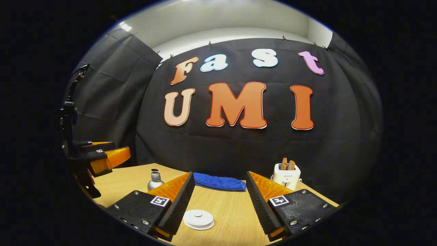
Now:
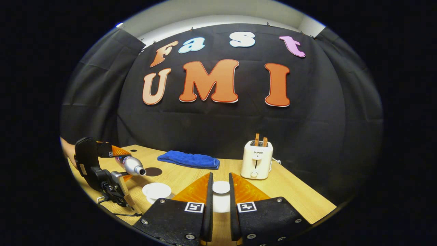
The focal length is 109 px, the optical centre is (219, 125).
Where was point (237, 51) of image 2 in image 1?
[262, 71]
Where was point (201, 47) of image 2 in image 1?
[225, 66]
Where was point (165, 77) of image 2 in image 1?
[189, 98]
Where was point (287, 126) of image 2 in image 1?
[310, 148]
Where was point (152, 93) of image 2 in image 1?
[175, 114]
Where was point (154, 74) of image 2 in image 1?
[176, 93]
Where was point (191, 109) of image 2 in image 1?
[219, 134]
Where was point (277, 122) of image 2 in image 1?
[301, 145]
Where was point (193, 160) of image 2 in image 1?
[220, 183]
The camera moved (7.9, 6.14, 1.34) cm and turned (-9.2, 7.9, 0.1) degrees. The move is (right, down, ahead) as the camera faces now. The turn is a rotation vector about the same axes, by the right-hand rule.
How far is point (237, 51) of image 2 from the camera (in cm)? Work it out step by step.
Match in image 1: (262, 71)
Lens distortion: too large to triangulate
Depth ≈ 56.8 cm
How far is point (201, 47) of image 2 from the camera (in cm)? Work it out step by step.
Match in image 1: (225, 66)
Lens distortion: too large to triangulate
Depth ≈ 64.5 cm
